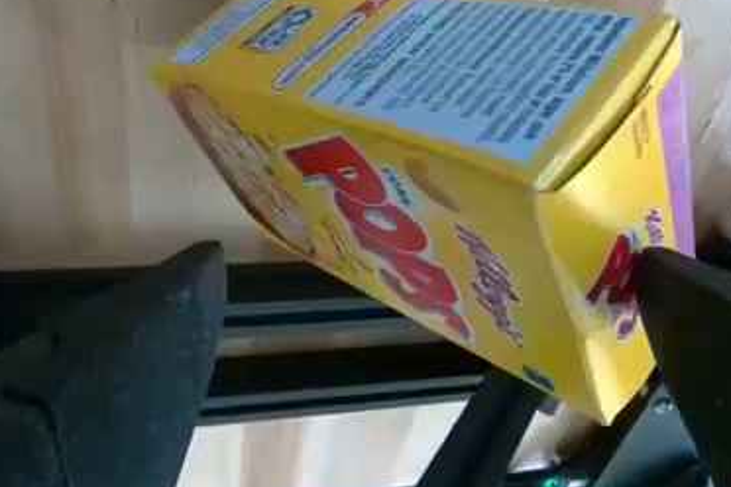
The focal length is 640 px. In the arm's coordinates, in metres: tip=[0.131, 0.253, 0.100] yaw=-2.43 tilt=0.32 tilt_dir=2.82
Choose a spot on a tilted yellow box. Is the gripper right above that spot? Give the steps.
Tilted yellow box: at (443, 187)
Spot straight below the gripper: (429, 253)
Gap right in the image ~ 0.001 m
Gap up in the image ~ 0.018 m
Image right, in the arm's axes = (cos(yaw), sin(yaw)) = (cos(-2.43), sin(-2.43)) = (-0.757, -0.653)
Image up, in the arm's axes = (-sin(yaw), cos(yaw)) = (0.653, -0.757)
Move = gap right * image right + gap up * image up = 0.001 * (-0.757, -0.653) + 0.018 * (0.653, -0.757) = (0.011, -0.014) m
Goal = tip + move = (0.131, 0.253) + (0.011, -0.014) = (0.142, 0.239) m
Distance to move = sqrt(0.011**2 + (-0.014)**2) = 0.018 m
Lined up (within 0.02 m)? 0.018 < 0.02, so yes
